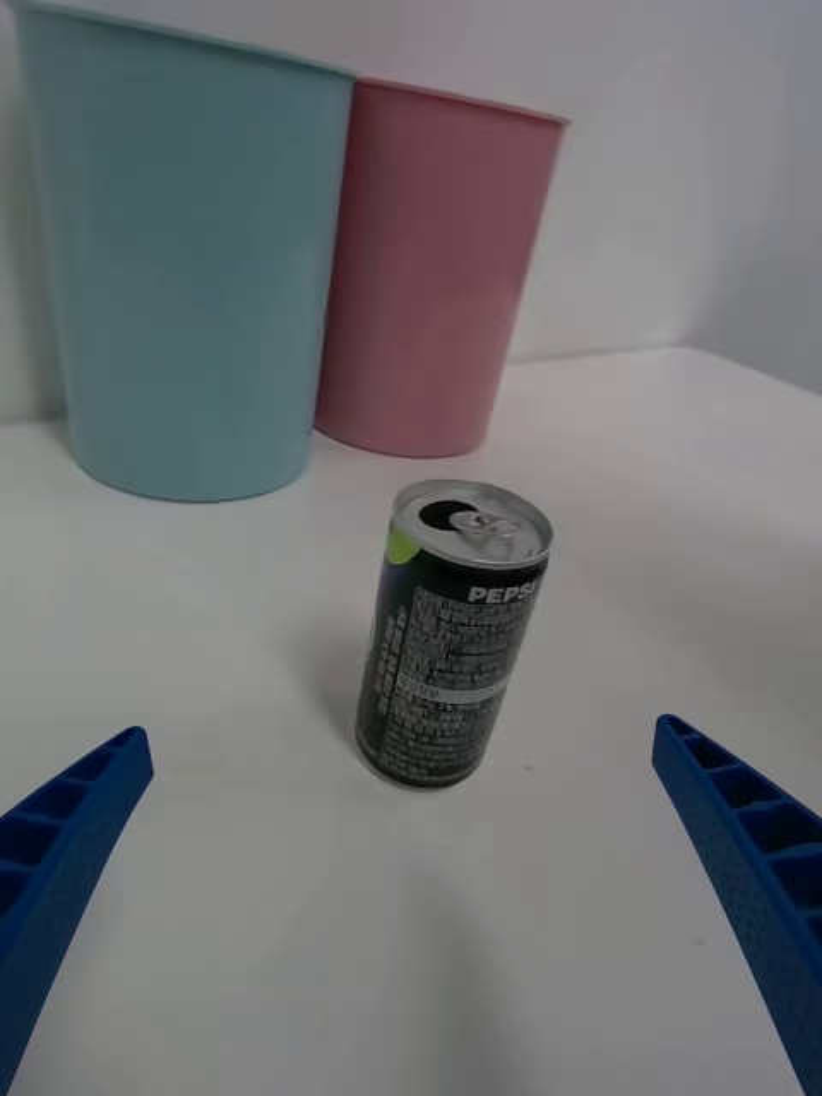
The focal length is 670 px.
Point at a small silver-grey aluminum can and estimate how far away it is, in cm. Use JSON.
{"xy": [447, 637], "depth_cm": 21.0}
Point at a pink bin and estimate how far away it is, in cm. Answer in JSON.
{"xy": [437, 271], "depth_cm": 41.8}
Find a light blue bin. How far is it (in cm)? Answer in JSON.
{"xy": [180, 264], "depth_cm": 32.2}
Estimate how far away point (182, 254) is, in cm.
31.9
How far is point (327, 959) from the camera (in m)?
0.193
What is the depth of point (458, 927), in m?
0.207
